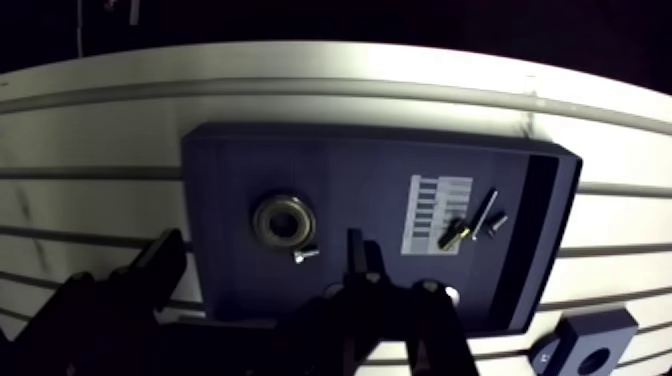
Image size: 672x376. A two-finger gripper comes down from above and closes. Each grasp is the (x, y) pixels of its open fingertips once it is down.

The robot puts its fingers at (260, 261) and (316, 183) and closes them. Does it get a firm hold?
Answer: No

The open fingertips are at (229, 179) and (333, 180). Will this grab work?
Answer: No

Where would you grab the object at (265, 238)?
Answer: [[239, 228], [336, 222]]

